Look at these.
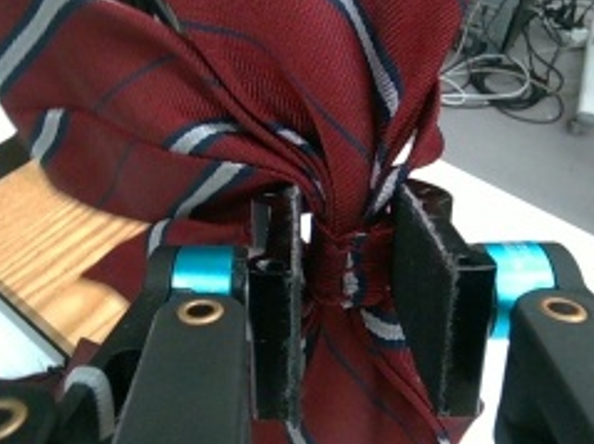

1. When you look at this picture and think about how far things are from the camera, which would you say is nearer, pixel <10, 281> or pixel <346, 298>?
pixel <346, 298>
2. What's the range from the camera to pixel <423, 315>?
8.6 cm
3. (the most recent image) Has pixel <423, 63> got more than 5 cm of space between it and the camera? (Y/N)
Y
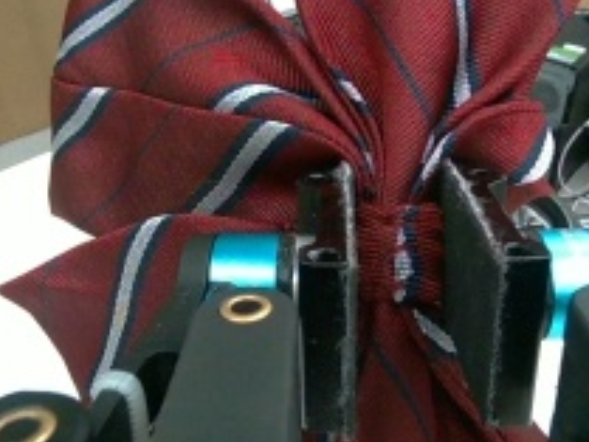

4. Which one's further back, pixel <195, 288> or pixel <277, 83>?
pixel <277, 83>
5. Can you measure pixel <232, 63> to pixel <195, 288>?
5.1 cm
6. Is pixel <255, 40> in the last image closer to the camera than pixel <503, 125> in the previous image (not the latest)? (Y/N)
Y
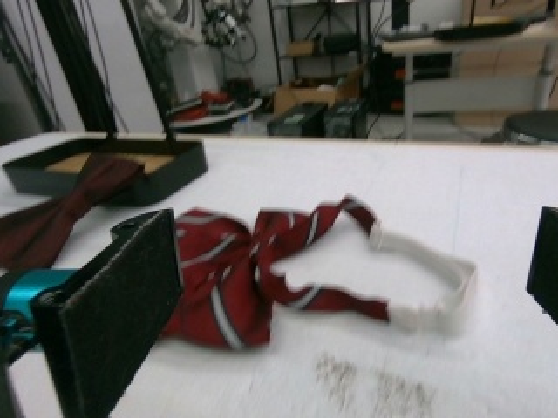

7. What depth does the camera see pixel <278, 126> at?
165.3 cm
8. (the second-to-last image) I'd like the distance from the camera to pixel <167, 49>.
11.8 cm
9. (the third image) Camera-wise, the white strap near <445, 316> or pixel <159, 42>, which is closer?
the white strap near <445, 316>
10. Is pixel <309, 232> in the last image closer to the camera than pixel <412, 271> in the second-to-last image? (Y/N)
N
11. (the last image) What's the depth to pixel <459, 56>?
221.3 cm
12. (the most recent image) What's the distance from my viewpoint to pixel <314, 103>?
189.9 cm
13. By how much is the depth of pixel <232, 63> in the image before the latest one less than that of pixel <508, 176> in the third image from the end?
115.9 cm
